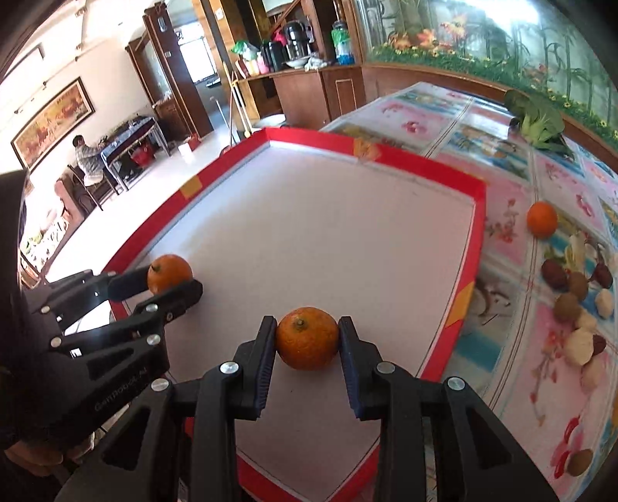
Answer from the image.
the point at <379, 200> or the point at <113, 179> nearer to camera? The point at <379, 200>
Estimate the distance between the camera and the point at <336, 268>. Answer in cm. 15.6 centimeters
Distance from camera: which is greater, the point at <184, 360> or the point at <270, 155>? The point at <270, 155>
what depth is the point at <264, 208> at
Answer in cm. 20.5 centimeters
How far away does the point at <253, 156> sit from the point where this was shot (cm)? 26.8 centimeters
